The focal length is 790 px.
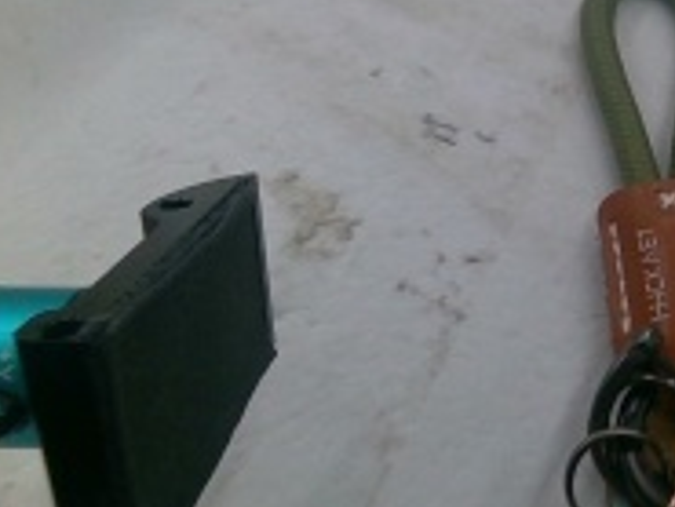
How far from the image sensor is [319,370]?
0.139 metres

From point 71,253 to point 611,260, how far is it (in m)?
0.099

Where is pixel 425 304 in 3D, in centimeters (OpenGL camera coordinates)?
(1.6, -0.9, -14.1)

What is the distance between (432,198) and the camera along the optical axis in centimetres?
15.1

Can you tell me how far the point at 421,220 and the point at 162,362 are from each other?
0.077 meters

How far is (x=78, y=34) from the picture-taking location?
0.189 m

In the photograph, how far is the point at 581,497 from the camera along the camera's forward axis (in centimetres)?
12.0

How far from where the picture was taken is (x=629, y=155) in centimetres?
14.1

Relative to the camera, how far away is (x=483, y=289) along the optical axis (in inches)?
5.52

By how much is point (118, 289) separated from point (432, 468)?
0.217 feet

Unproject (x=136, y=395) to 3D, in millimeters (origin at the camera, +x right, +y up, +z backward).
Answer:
(-17, -13, -77)

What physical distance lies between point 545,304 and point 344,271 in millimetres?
37

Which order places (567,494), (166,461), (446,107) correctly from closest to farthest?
(166,461), (567,494), (446,107)

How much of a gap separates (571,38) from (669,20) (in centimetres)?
2.3

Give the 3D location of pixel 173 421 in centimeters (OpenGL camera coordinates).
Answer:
(-1.5, -1.6, -8.3)

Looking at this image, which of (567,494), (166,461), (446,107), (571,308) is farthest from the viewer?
(446,107)

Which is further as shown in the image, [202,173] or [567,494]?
[202,173]

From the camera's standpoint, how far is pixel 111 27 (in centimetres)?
18.8

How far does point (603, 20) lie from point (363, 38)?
0.053m

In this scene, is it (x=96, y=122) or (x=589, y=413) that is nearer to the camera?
(x=589, y=413)

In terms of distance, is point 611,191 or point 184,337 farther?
point 611,191

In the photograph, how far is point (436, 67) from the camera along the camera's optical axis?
0.167 m

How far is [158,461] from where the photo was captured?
0.080 metres
